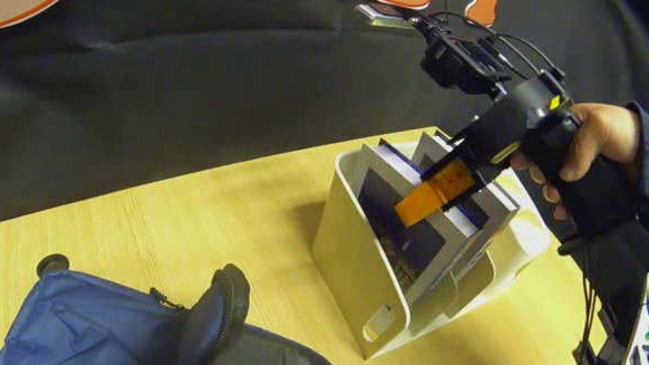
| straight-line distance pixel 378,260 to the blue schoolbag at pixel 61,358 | 377 millimeters |
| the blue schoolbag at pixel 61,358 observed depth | 242 millimeters |
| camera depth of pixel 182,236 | 532 millimeters |
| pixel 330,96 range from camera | 654 millimeters |
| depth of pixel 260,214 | 610 millimeters |
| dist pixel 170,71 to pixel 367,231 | 347 millimeters |
